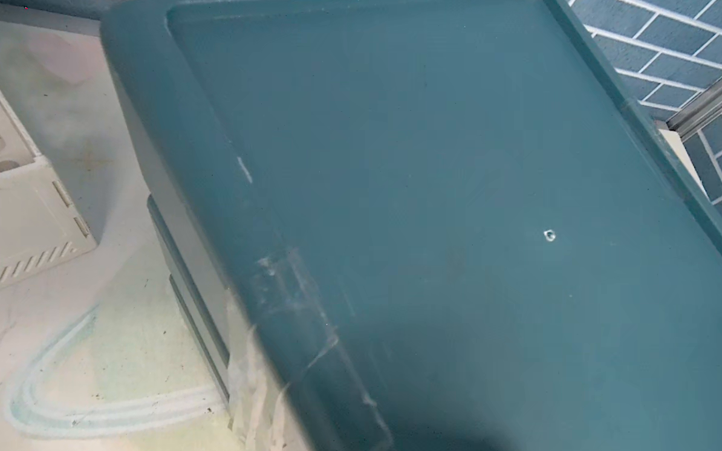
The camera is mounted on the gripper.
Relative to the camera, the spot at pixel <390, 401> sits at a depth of 8.6 cm.
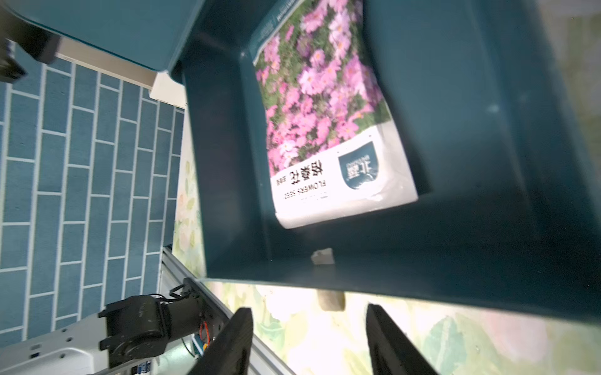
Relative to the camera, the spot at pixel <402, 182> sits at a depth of 11.2 cm.
